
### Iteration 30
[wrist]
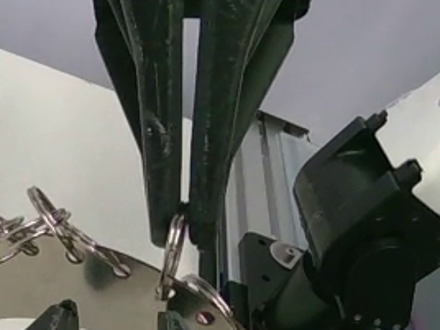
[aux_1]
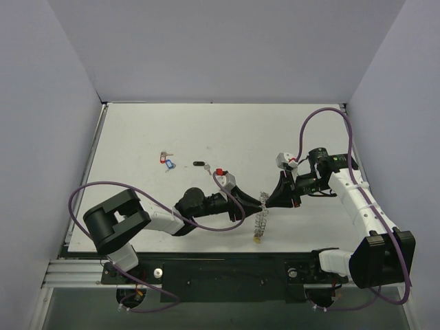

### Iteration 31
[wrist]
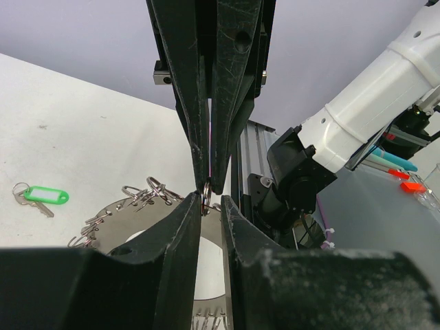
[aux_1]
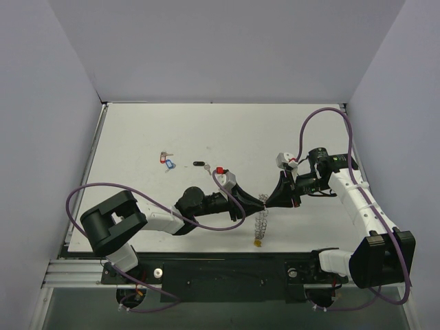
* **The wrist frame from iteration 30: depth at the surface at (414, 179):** 31.9 cm
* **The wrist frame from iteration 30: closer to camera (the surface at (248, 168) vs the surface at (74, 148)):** the surface at (74, 148)
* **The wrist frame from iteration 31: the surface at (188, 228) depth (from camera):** 9.8 cm
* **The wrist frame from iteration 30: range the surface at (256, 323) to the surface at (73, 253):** 27.8 cm
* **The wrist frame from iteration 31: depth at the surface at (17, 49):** 56.5 cm
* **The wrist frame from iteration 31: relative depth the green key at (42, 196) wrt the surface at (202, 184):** 17.8 cm
